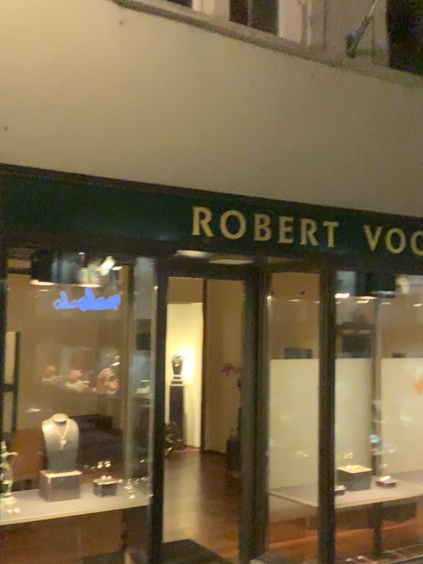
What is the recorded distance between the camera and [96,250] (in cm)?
426

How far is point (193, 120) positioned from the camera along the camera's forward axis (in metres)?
4.52

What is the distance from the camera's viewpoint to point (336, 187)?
4982 millimetres

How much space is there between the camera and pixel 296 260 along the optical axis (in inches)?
194

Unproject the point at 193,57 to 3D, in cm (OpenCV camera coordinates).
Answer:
(-12, -144, 453)

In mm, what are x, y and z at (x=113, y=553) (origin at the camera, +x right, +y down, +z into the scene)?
(-597, 1656, 4315)

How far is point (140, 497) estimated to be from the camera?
4.47 metres

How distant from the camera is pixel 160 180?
439 centimetres

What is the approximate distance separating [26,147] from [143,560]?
8.60 ft

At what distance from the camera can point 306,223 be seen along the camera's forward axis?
16.0 ft

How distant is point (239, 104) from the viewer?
4701mm

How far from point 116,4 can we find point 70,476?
2957mm

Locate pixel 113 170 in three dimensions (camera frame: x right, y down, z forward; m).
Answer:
(-0.58, -0.66, 4.23)

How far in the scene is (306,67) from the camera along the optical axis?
4.97 metres

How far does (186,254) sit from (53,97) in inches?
48.8
